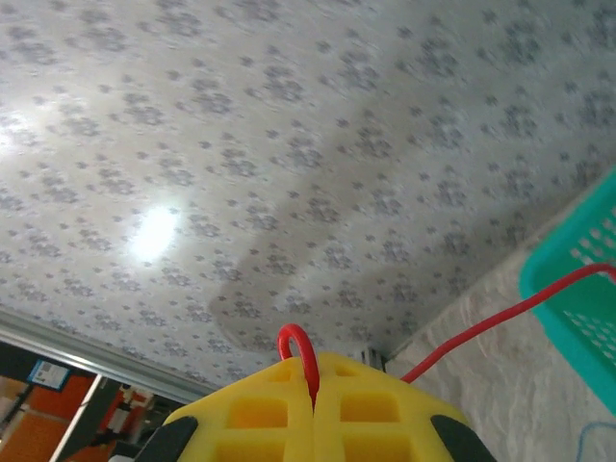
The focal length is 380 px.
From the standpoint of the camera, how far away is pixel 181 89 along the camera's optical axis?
1.437ft

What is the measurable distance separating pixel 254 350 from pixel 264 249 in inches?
9.35

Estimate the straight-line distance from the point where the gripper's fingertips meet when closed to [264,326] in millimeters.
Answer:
586

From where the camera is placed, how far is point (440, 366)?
1.648 feet

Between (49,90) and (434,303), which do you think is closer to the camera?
(49,90)

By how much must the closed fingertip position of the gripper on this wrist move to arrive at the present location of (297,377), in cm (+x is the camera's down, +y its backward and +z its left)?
(-0.5, 1.5, 0.3)

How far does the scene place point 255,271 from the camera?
589 millimetres

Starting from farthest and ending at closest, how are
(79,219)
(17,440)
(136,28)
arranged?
(17,440) → (79,219) → (136,28)

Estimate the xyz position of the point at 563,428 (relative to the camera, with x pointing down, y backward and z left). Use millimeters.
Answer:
(179, -337, -230)

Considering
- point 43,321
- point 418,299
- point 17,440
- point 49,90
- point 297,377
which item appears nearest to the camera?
point 297,377

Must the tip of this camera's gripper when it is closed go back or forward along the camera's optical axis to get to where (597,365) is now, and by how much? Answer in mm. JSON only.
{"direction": "forward", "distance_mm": 147}

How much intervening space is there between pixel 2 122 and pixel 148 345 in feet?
1.402

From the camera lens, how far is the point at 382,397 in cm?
7.1

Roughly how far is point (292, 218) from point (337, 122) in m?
0.148

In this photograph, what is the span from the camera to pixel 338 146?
471mm

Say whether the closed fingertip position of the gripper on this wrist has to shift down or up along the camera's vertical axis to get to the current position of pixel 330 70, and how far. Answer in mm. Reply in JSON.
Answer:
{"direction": "up", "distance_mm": 216}

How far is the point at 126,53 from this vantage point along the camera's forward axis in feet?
1.372

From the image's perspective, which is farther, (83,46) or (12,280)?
(12,280)

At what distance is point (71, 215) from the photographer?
21.37 inches

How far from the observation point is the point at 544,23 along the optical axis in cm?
38.8

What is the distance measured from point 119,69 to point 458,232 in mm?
482

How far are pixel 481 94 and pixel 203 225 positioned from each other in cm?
39.8

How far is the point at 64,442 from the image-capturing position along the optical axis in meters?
0.834

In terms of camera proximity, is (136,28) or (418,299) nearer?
(136,28)

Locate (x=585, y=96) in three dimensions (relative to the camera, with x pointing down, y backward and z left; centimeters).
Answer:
(-15.5, -42.7, -31.7)

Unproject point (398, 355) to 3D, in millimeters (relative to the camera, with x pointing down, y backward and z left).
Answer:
(195, -589, -141)

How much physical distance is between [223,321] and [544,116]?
56.2 cm
